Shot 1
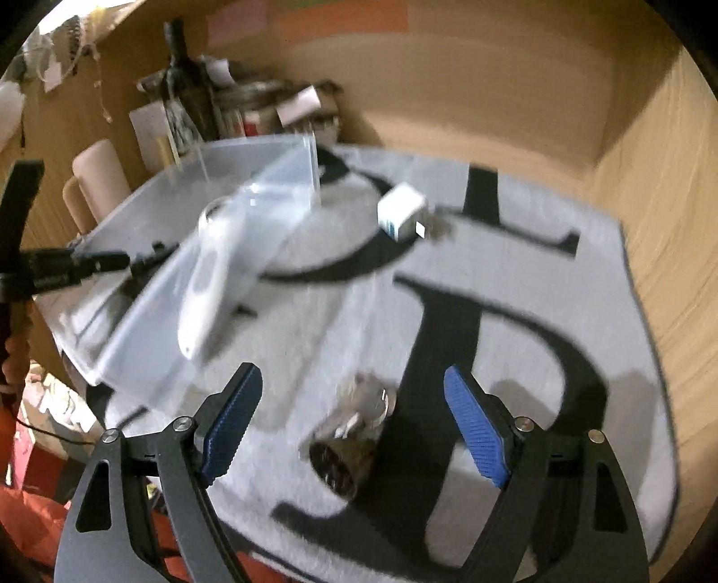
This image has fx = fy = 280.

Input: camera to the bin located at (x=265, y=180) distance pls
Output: About 18.6cm
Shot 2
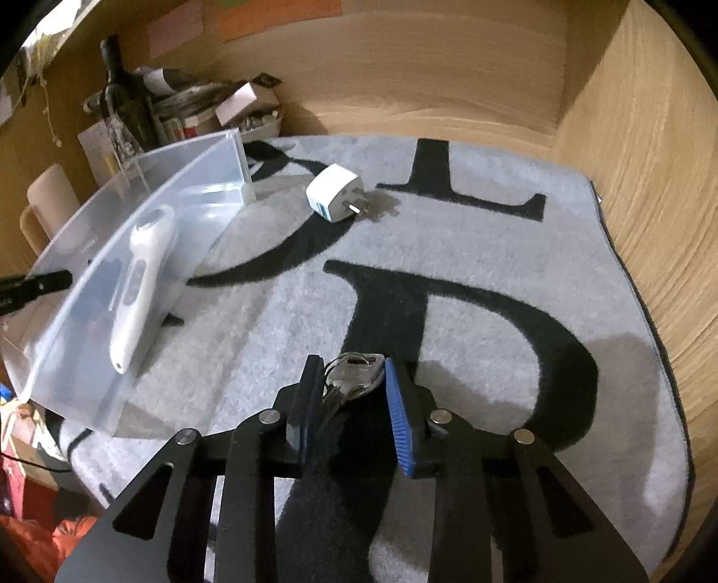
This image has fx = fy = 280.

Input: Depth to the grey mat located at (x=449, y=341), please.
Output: About 14.2cm
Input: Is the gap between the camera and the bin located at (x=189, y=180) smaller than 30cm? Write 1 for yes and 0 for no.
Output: 1
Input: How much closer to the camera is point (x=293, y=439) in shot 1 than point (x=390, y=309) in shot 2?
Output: 2.4cm
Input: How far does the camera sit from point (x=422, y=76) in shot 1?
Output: About 30.3cm
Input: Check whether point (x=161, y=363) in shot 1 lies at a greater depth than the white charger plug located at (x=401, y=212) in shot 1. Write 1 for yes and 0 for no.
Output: 0
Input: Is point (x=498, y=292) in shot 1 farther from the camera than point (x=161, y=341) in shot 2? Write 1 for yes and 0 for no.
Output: 1
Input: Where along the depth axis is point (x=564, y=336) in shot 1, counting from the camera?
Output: About 16.3cm
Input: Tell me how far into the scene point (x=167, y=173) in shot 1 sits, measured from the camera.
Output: About 23.3cm
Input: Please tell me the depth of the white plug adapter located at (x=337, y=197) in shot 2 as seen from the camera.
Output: About 19.9cm
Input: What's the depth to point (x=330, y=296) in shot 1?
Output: About 20.2cm
